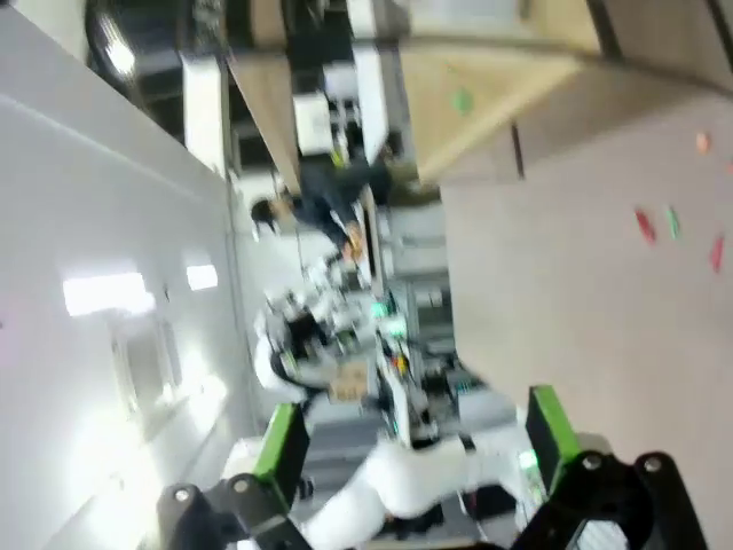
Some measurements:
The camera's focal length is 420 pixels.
Any idea how far pixel (129, 351) is from the shelf at (514, 79)? Report lengths in centimeters. Tell me briefly. The distance is about 293 centimeters.
Give the depth of pixel (654, 353) relative to the camera. Report lengths in centimeters. Tell me briefly. I'd say 33 centimeters.
What depth does the camera see the shelf at (514, 79) at? Report lengths in centimeters. Tell me briefly. Roughly 24 centimeters from the viewpoint.
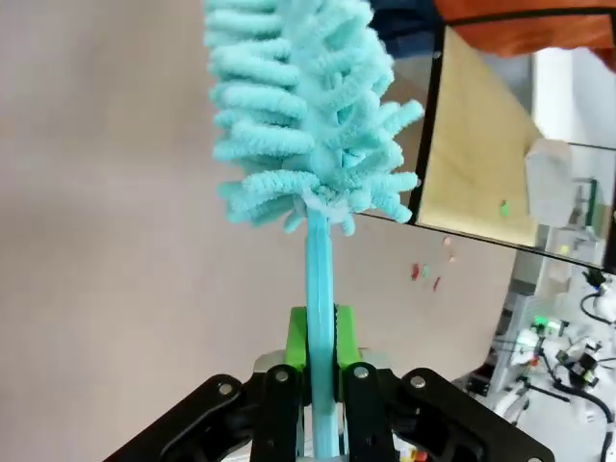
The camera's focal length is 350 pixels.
Any idea how far the shelf at (473, 163) is from the handle at (317, 280)? Report lengths in centimeters. Tell me briefly. The distance is about 30 centimeters.
Give the depth of the handle at (317, 280) relative to the camera. Report lengths in centimeters. Tell me briefly. I'd say 12 centimeters.
What depth does the camera see the shelf at (473, 163) at? Report lengths in centimeters. Tell me briefly. Roughly 35 centimeters from the viewpoint.
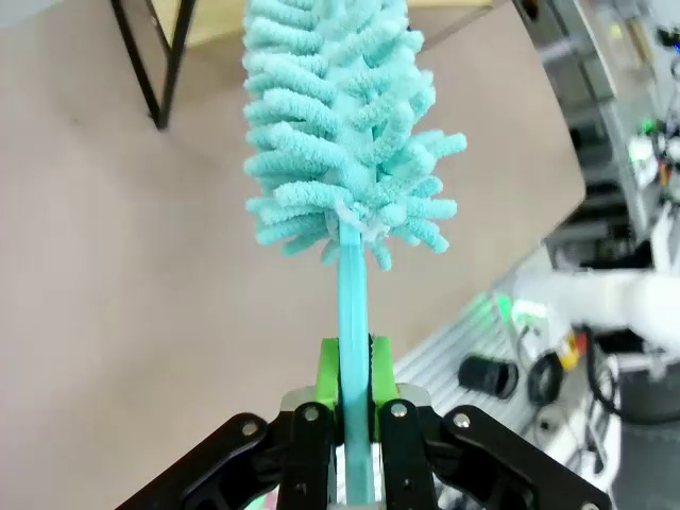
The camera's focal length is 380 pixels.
Any idea how far pixel (102, 98) is from the thin handle at (353, 286)? Report lengths in centimeters. Tell me briefly. The distance is about 38 centimeters.
Give the depth of pixel (102, 98) relative to the camera. Report lengths in centimeters. Tell me briefly. I'd say 32 centimeters.
What depth does the camera see pixel (578, 299) at? Report lengths in centimeters. Tell me briefly. Roughly 73 centimeters from the viewpoint.
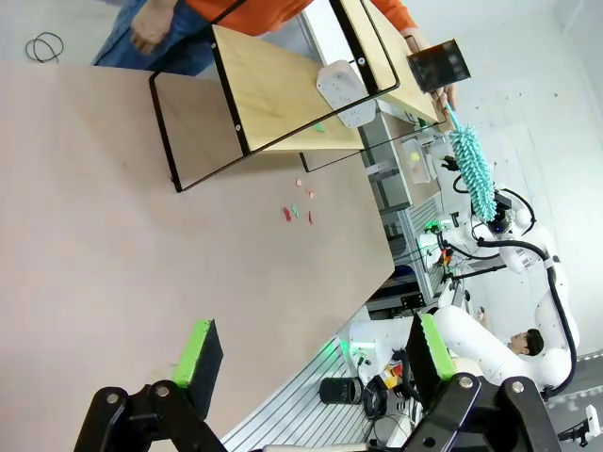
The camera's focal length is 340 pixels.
Any idea how far pixel (458, 339) is from the shelf at (273, 94)? Report lengths in centimeters. Tell me briefly. The distance is about 78 centimeters.
Give the depth of the shelf at (273, 94) relative to the camera. Report lengths in centimeters. Tell me briefly. I'd say 49 centimeters.
What depth does the camera see pixel (458, 339) at? Report lengths in centimeters. Tell me briefly. Roughly 86 centimeters from the viewpoint.
